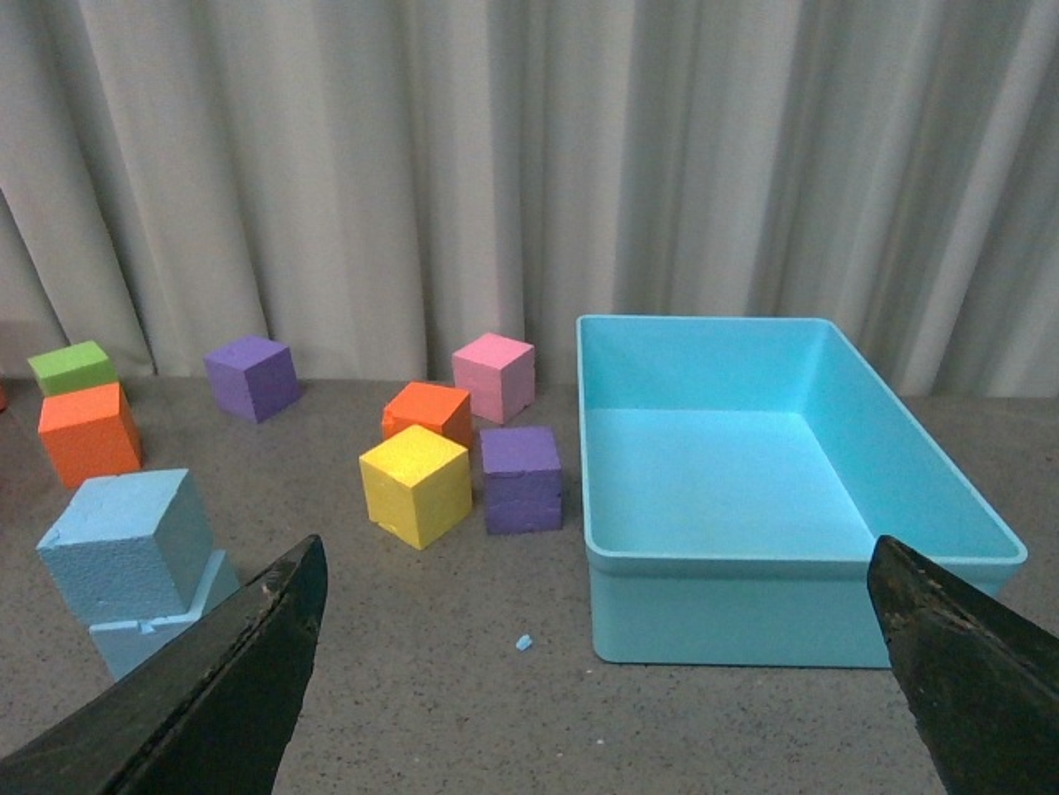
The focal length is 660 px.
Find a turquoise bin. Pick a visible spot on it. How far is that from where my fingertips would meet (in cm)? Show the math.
Where the fingertips would meet: at (582, 553), depth ≈ 10.0 cm
Turquoise bin: at (753, 570), depth ≈ 35.1 cm
Ahead = object depth - fingertip depth = 35.1 - 10.0 = 25.1 cm
Right of the fingertips ≈ 11.1 cm
Down from the fingertips ≈ 6.6 cm
Total distance = sqrt(ahead^2 + right^2 + down^2) = sqrt(25.1^2 + 11.1^2 + 6.6^2) = 28.2 cm
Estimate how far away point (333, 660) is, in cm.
41.6
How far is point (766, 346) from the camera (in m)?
0.644
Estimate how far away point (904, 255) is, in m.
0.689
